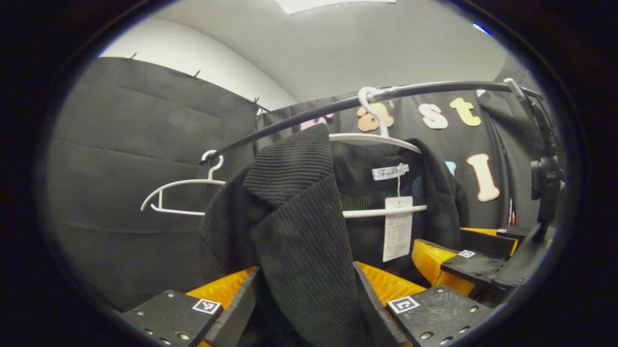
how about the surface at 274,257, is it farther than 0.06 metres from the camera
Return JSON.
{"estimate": true}
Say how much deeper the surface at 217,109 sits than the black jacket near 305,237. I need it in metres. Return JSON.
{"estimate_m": 0.934}
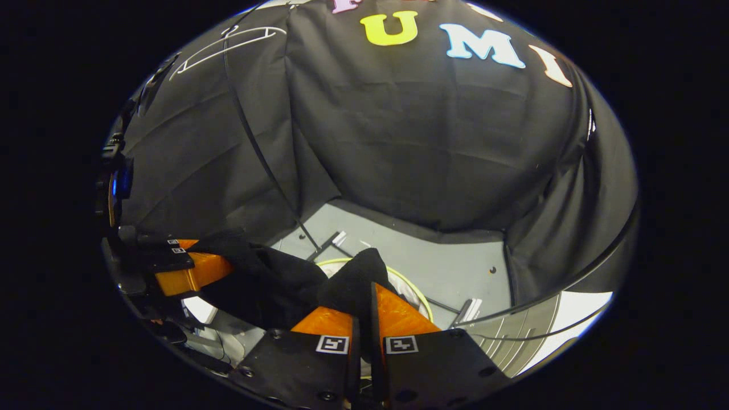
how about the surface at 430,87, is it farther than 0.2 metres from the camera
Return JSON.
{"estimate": true}
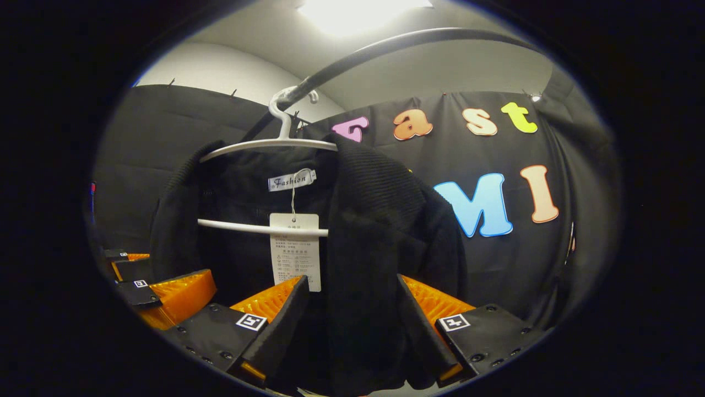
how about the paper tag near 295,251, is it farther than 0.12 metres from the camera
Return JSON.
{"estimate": true}
